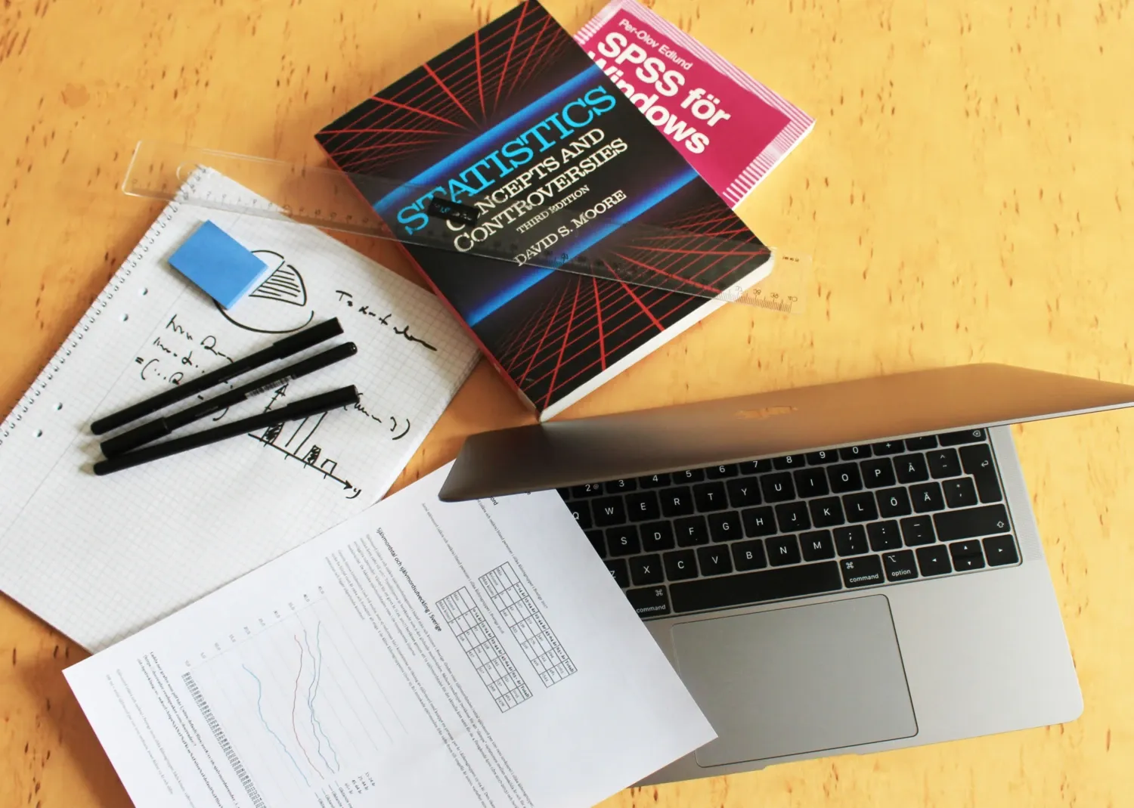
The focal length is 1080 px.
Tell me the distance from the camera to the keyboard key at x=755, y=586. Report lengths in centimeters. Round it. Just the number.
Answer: 59
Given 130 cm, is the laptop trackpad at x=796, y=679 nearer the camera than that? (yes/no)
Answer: yes
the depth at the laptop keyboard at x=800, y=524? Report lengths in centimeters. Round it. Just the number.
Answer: 60
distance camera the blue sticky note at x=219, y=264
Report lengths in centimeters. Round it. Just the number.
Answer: 62
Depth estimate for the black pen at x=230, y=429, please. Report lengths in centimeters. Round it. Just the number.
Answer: 60
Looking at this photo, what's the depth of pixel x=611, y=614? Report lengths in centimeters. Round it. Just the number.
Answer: 59
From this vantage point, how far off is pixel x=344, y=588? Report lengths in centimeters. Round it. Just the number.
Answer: 59
